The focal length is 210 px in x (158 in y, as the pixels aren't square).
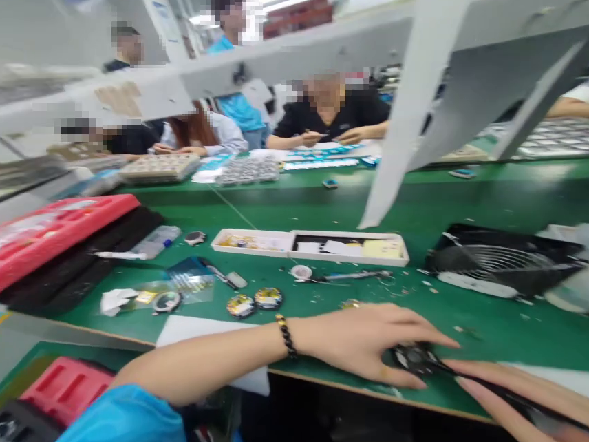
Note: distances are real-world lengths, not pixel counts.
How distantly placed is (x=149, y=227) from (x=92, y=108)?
0.361 metres

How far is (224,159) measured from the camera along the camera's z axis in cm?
97.7

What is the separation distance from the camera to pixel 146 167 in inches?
33.64

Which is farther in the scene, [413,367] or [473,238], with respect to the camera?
[473,238]

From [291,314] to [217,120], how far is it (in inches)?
48.54

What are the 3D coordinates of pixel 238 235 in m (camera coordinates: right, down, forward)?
(-0.137, 0.045, 0.502)

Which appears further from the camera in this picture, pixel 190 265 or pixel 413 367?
pixel 190 265

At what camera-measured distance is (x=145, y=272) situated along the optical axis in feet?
1.385

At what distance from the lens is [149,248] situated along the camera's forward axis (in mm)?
478

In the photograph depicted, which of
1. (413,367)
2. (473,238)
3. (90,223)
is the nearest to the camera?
(413,367)

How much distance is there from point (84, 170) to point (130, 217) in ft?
2.144

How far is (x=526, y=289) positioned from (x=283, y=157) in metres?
0.818

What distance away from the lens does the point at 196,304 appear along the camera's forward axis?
360 millimetres

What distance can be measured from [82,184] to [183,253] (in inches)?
29.00

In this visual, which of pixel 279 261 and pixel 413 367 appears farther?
pixel 279 261

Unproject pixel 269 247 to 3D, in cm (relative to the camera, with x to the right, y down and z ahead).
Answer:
(-5.8, 7.7, 46.9)

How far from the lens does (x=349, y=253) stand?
44.3 cm

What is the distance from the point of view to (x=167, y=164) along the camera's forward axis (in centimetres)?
86.5

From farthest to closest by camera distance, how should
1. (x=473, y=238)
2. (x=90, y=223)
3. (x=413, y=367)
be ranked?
(x=90, y=223) → (x=473, y=238) → (x=413, y=367)

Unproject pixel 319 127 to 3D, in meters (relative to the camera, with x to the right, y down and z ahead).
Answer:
(0.110, -0.581, 1.041)

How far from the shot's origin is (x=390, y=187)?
28.2 centimetres

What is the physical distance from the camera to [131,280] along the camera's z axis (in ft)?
1.331

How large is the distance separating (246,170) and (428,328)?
77.4 cm
